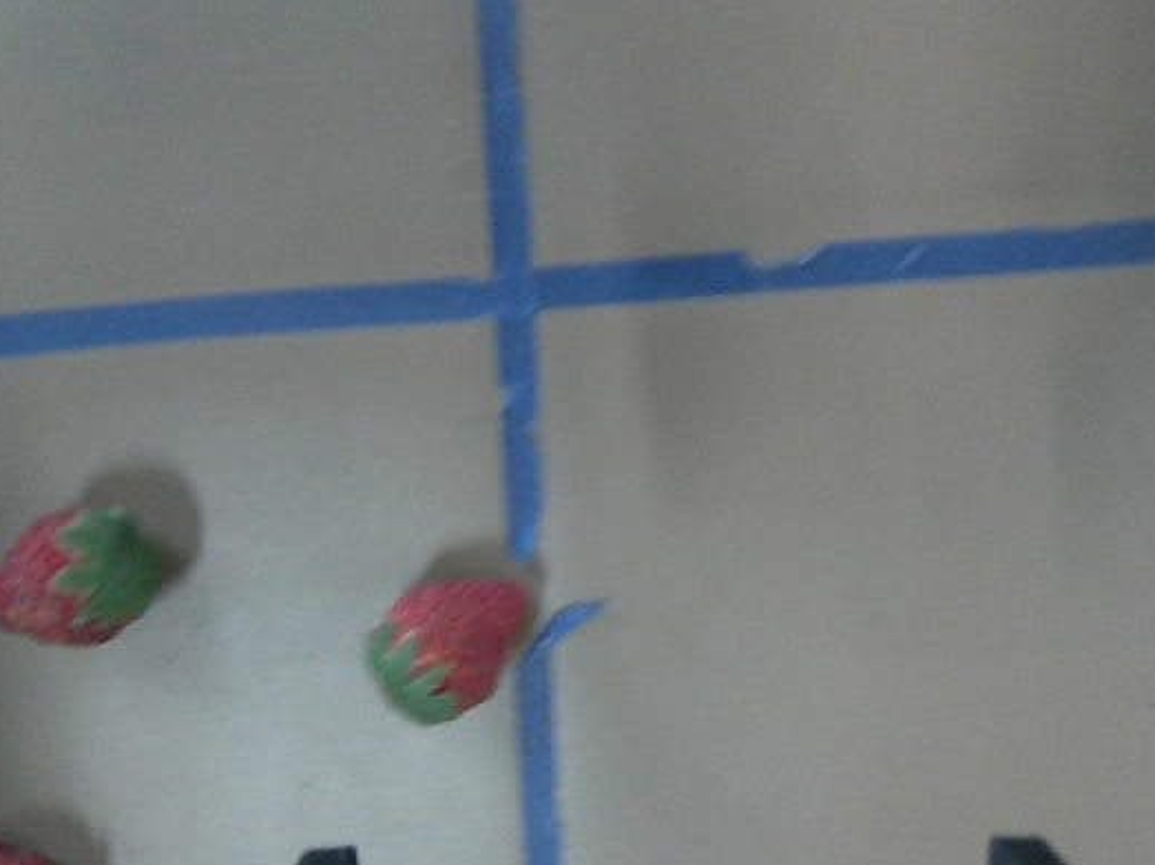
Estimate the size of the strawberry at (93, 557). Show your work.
Actual size ~ 4.3 cm
Endpoints: (35, 638), (126, 513)
Size in pixels = sqrt((126 - 35)**2 + (638 - 513)**2) = 155 px
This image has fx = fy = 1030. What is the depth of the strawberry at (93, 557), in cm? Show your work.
Depth = focal length * actual size / size in pixels = 1030 * 4.3 / 155 = 28.6 cm
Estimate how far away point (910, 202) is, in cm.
25.8
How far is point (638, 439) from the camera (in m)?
0.270
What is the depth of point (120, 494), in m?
0.276
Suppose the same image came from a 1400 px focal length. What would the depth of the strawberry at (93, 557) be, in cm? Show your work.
Depth = focal length * actual size / size in pixels = 1400 * 4.3 / 155 = 38.8 cm
